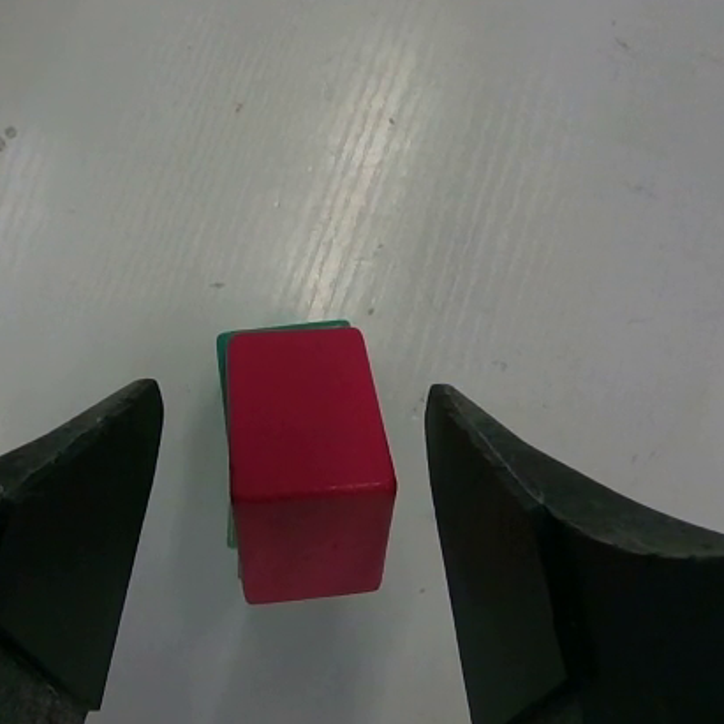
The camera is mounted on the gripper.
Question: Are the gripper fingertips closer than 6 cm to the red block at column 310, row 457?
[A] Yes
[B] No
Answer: [A] Yes

